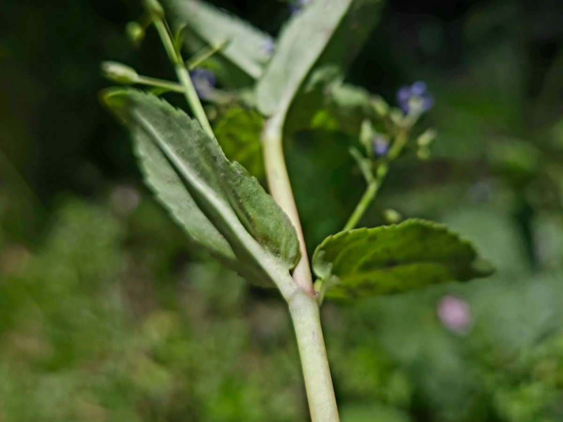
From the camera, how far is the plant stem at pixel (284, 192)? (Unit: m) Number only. 0.121
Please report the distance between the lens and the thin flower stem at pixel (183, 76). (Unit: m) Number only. 0.128
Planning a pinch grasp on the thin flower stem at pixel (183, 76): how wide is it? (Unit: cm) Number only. 0.2
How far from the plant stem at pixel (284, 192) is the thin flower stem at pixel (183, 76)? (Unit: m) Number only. 0.025
